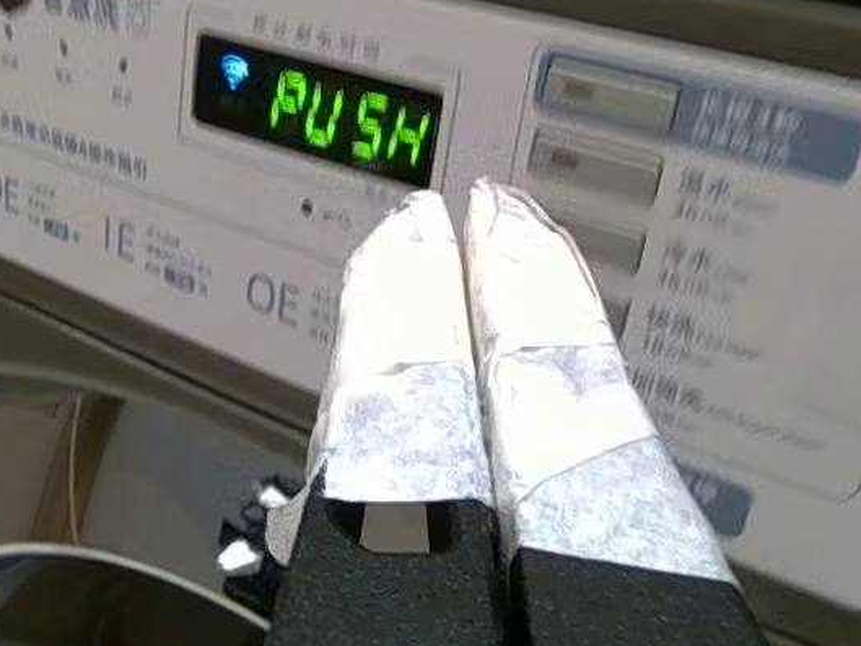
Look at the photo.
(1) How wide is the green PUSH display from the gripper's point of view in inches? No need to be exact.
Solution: Best guess: 1in.
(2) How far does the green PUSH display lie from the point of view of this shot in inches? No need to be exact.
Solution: Close to 10in.
